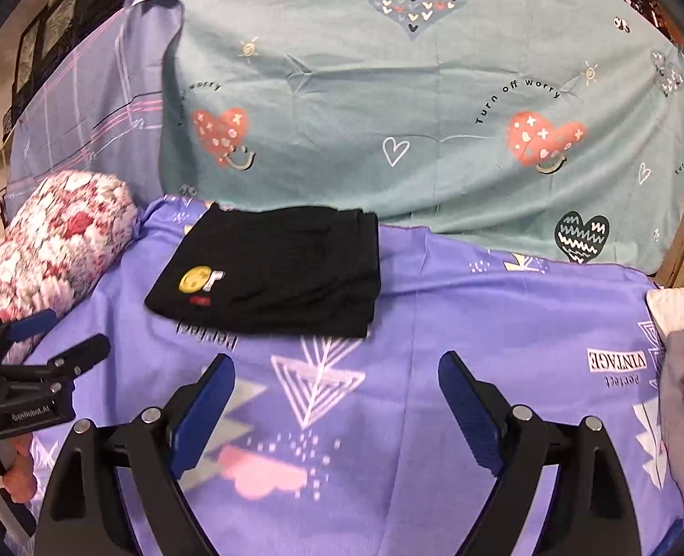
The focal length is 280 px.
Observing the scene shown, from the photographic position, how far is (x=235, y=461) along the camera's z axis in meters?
0.221

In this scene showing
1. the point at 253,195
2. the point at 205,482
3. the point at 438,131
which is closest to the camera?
the point at 205,482

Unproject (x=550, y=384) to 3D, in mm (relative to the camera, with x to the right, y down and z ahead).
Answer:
(261, 133, 263)

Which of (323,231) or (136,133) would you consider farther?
(136,133)

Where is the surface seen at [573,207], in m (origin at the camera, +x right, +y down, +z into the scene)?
(0.452, -0.138, 0.401)

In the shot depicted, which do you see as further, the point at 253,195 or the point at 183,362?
the point at 253,195

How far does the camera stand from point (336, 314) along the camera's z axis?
30.8cm

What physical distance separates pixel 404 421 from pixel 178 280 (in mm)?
301

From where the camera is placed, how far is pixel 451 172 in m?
0.415

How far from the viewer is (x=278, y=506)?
0.187 metres

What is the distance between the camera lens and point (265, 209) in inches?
22.28

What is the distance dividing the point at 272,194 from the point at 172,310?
1.091 ft

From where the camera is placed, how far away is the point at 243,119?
1.434ft

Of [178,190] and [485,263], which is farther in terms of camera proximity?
[178,190]

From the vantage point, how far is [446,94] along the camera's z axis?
1.154 feet

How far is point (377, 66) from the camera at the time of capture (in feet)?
1.146

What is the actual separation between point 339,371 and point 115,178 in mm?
616

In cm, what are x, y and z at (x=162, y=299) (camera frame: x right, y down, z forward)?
(-21.1, 2.5, 28.5)

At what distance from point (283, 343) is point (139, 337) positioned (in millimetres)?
225

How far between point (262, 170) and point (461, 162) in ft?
1.196

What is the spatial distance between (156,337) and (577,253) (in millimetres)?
766

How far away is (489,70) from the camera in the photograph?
30.9 cm

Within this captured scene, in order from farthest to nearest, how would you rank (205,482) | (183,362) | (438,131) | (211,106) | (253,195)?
(253,195) → (211,106) → (438,131) → (183,362) → (205,482)
